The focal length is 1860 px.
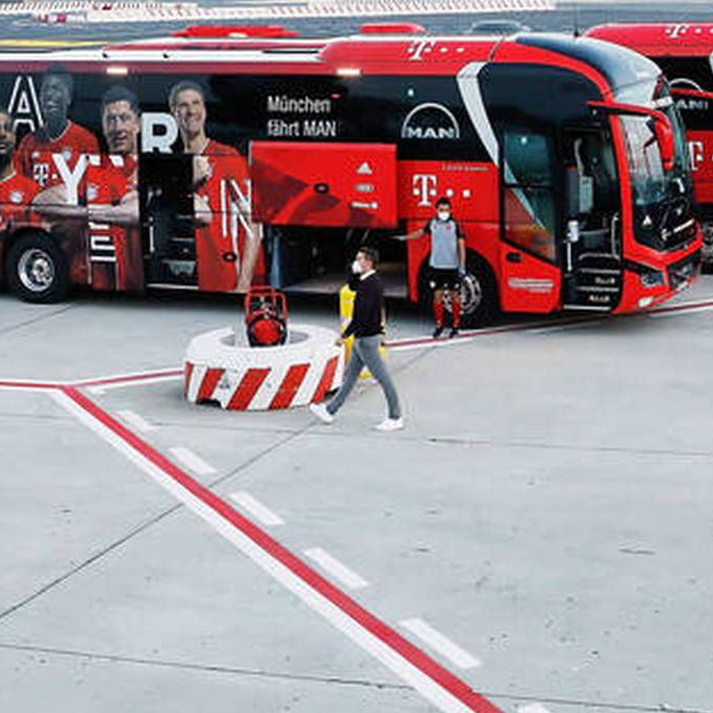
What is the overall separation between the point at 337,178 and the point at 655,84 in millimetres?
3956

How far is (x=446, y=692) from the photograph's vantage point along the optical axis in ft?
35.3

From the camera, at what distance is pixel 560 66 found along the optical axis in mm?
21051

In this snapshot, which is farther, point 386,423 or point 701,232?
point 701,232

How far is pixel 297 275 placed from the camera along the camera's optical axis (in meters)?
23.1

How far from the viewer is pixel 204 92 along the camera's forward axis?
2262 cm

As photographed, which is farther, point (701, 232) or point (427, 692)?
point (701, 232)

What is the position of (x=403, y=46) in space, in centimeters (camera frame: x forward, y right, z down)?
(2203, 56, -369)

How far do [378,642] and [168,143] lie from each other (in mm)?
12357

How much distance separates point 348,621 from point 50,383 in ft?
25.6

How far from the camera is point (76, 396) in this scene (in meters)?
18.3

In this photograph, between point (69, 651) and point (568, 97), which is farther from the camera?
point (568, 97)

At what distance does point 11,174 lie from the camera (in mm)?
23717

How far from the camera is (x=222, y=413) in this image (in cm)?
1758

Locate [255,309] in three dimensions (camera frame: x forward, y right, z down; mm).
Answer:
(19261, -1043, -484)

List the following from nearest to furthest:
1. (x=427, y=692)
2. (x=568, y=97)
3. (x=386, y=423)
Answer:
(x=427, y=692)
(x=386, y=423)
(x=568, y=97)

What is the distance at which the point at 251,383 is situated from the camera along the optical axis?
17596mm

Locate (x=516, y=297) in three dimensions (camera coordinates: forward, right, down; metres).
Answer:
(21.34, 1.84, -0.68)

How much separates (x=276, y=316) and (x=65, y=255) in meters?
5.55

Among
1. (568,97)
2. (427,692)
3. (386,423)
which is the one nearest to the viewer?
(427,692)

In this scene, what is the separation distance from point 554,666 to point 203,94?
1290 cm

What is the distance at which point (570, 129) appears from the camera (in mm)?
20936

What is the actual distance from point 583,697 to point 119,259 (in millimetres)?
13545
